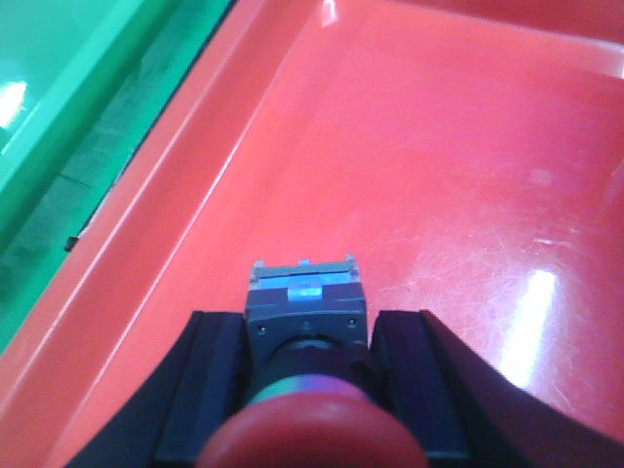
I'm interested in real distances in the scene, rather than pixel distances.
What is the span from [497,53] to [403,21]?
0.173 ft

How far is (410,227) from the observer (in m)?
0.213

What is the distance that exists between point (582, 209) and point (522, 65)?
0.259 ft

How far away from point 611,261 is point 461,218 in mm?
60

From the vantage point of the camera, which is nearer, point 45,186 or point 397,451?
point 397,451

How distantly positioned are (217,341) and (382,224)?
0.128m

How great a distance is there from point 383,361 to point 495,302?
0.112 m

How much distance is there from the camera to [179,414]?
3.19 inches

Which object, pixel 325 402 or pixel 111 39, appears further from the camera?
pixel 111 39

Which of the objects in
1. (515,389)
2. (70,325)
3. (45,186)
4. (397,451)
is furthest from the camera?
(45,186)

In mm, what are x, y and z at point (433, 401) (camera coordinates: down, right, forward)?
(33, 22, 88)

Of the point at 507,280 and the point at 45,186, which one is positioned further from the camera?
the point at 45,186

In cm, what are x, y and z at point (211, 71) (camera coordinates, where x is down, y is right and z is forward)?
(-6.9, -4.7, 22.8)

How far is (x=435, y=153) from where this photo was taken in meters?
0.226

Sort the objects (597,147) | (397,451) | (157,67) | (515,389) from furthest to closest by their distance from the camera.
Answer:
(157,67), (597,147), (515,389), (397,451)

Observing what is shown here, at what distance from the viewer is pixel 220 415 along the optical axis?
0.081 m

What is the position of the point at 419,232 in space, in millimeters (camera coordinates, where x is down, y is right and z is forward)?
(6, 48, 212)

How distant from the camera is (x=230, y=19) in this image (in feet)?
0.780

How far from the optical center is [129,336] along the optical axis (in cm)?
21.3

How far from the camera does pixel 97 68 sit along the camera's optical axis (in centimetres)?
24.2

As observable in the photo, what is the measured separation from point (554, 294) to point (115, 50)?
0.775 ft

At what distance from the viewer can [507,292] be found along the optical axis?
0.196 m

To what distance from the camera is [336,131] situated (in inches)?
9.44
